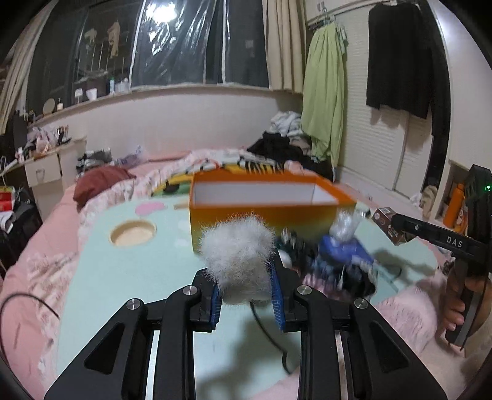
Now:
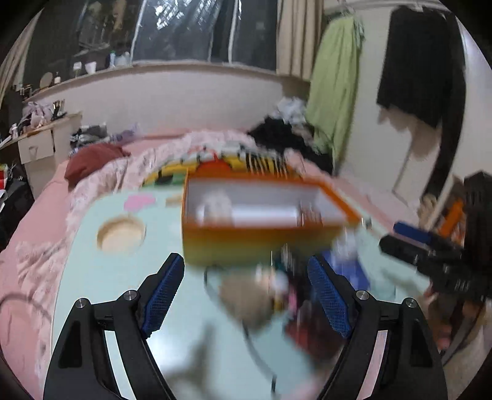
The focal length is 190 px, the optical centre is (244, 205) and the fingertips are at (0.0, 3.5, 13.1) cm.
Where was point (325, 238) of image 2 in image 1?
[324, 224]
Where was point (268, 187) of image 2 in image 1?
[266, 185]
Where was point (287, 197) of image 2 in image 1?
[285, 193]
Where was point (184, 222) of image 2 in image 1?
[192, 209]
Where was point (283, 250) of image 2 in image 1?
[284, 233]
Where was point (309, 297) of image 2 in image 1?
[311, 270]
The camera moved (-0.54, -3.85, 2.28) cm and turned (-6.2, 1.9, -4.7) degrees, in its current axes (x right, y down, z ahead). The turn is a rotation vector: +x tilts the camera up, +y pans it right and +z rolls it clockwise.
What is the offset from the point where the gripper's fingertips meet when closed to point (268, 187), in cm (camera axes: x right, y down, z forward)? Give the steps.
Match in image 1: (266, 185)
Lens distortion: small
Without the rotation = (266, 185) rotated by (6.2, -1.9, 4.7) degrees = (262, 166)
Parallax in y = 166 - 187 = -21 px
Pixels from centre = 166 - 205 = -39 px
Depth = (focal length * move down - pixels from centre * move ahead) / parallax = (190 * (-3.85) - (-39) * 2.28) / (-21) = (-731.5 - (-88.92)) / (-21) = -642.58 / (-21) = 30.6 cm
Right of the camera = (x - centre x) * depth / focal length = (268 - 244) * 30.6 / 190 = 3.9 cm
Down from the camera = (y - centre y) * depth / focal length = (187 - 205) * 30.6 / 190 = -2.9 cm
Offset = (right, down, depth) - fingertips = (3.9, -2.9, 30.6) - (0.0, 3.5, 13.1) = (3.9, -6.4, 17.5) cm
Between the fingers? no
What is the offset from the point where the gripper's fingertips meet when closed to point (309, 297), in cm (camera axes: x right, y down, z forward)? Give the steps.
Match in image 1: (311, 270)
Lens distortion: too large to triangulate
Estimated depth ≈ 15.9 cm
Right of the camera ≈ 6.2 cm
Down from the camera ≈ 8.8 cm
Offset = (right, down, depth) - fingertips = (6.2, 8.8, 15.9) - (0.0, 3.5, 13.1) = (6.2, 5.3, 2.8) cm
Between the fingers? no
